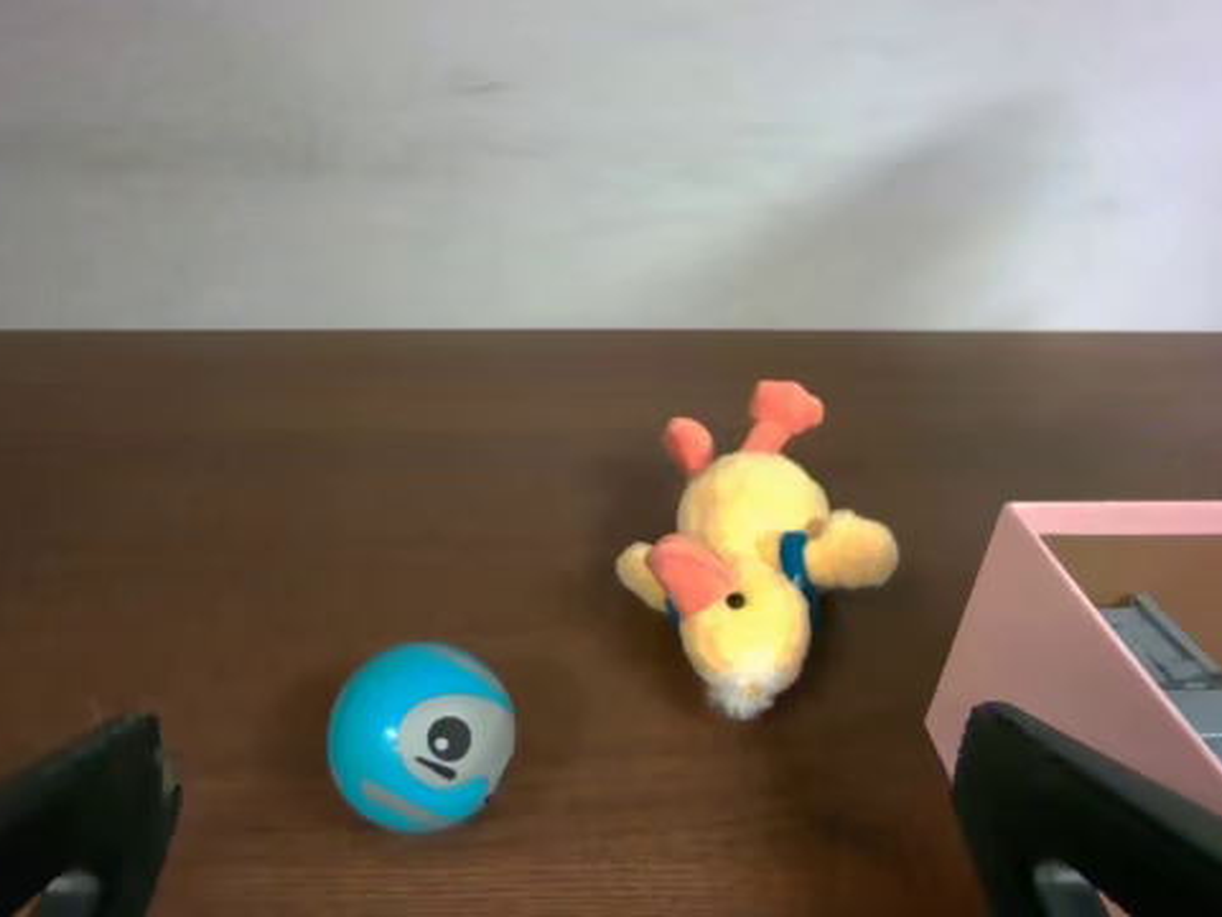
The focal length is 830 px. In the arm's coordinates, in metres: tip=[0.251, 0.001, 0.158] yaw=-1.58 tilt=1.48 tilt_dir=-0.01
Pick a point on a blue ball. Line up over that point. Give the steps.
Blue ball: at (421, 729)
Going straight down, the gripper lands: below the picture
Gap right in the picture ≈ -0.041 m
Gap up in the picture ≈ 0.100 m
Picture right, in the arm's axes = (cos(yaw), sin(yaw)) = (cos(-1.58), sin(-1.58)) = (-0.009, -1.000)
Picture up, in the arm's axes = (-sin(yaw), cos(yaw)) = (1.000, -0.009)
Move = gap right × picture right + gap up × picture up = -0.041 × (-0.009, -1.000) + 0.100 × (1.000, -0.009) = (0.100, 0.040) m
Target = tip + move = (0.251, 0.001) + (0.100, 0.040) = (0.351, 0.041) m
Distance to move = √(0.100² + 0.040²) = 0.108 m
Lined up to begin with (within 0.02 m)? 0.108 ≥ 0.02, so no
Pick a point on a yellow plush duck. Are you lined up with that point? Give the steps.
Yellow plush duck: at (759, 548)
Going straight down, the gripper lands: below the picture
Gap right in the picture ≈ 0.077 m
Gap up in the picture ≈ 0.197 m
Picture right, in the arm's axes = (cos(yaw), sin(yaw)) = (cos(-1.58), sin(-1.58)) = (-0.009, -1.000)
Picture up, in the arm's axes = (-sin(yaw), cos(yaw)) = (1.000, -0.009)
Move = gap right × picture right + gap up × picture up = 0.077 × (-0.009, -1.000) + 0.197 × (1.000, -0.009) = (0.196, -0.079) m
Target = tip + move = (0.251, 0.001) + (0.196, -0.079) = (0.447, -0.078) m
Distance to move = √(0.196² + (-0.079)²) = 0.211 m
Lined up (within 0.02 m)? 0.211 ≥ 0.02, so no
